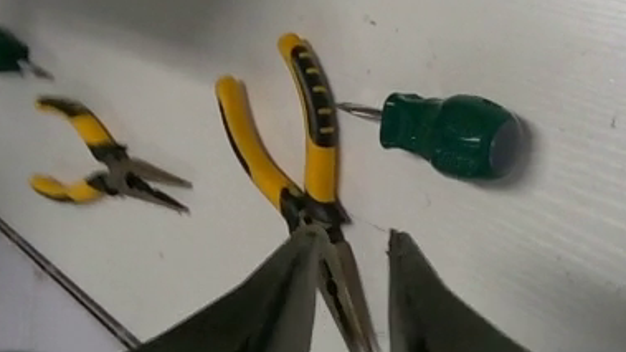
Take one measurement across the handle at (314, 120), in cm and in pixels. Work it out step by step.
Physical size ≈ 8.5 cm
Edge pixels: (299, 36), (330, 205)
Size in pixels = √((330 − 299)² + (205 − 36)²) = 172 px
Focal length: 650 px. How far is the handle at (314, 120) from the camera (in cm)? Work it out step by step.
Distance = focal length × physical size / size in pixels = 650 × 8.5 / 172 = 32.1 cm
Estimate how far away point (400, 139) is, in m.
0.27
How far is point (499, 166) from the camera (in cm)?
25.0
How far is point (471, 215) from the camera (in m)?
0.28
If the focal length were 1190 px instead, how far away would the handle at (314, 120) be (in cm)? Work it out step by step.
Distance = focal length × physical size / size in pixels = 1190 × 8.5 / 172 = 58.8 cm
